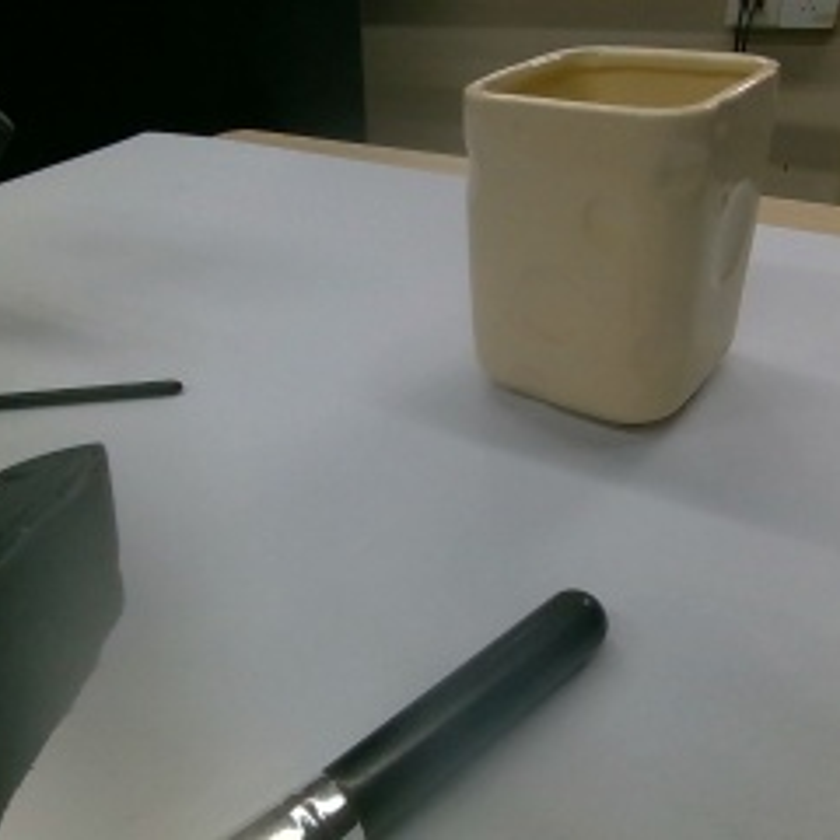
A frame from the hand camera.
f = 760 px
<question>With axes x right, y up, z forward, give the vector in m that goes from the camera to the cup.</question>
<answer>(0.055, 0.079, 0.208)</answer>
